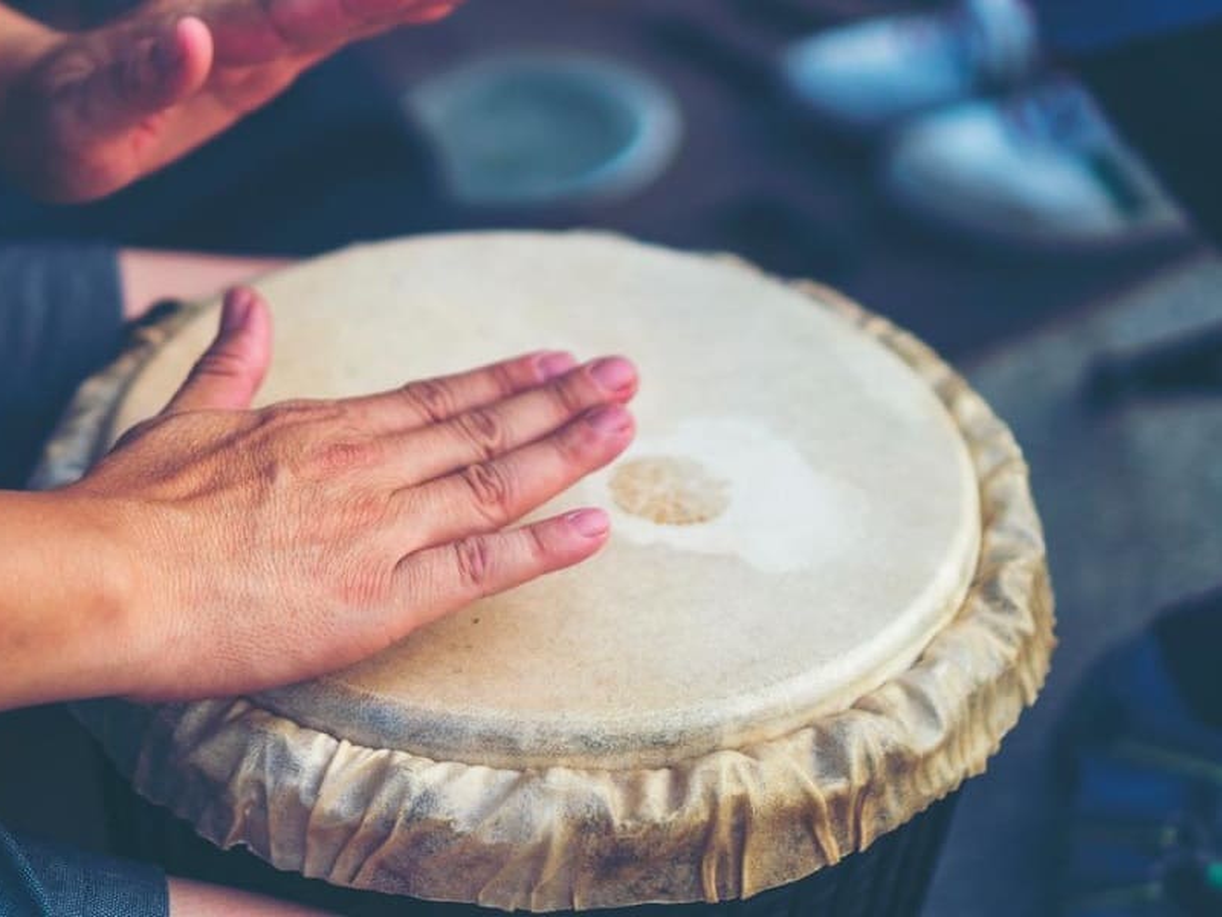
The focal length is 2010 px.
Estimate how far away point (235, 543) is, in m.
0.638
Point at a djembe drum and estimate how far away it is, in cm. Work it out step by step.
Position in the image: (645, 654)
Edges: (81, 705), (1039, 546)
Apparent size = √((1039 - 81)² + (705 - 546)²) = 971 px
Actual size ≈ 32.2 cm
Depth = focal length × actual size / apparent size = 2010 × 32.2 / 971 = 66.7 cm
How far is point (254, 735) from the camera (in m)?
0.643
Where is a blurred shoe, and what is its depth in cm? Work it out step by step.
Position in the image: (1030, 173)
Edges: (888, 153), (1173, 204)
Apparent size = √((1173 - 888)² + (204 - 153)²) = 290 px
Actual size ≈ 20.3 cm
Depth = focal length × actual size / apparent size = 2010 × 20.3 / 290 = 140.7 cm
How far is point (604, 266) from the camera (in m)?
0.833
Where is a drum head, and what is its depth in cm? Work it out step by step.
Position in the image: (706, 503)
Edges: (148, 362), (963, 598)
Apparent size = √((963 - 148)² + (598 - 362)²) = 848 px
Actual size ≈ 29.5 cm
Depth = focal length × actual size / apparent size = 2010 × 29.5 / 848 = 69.9 cm
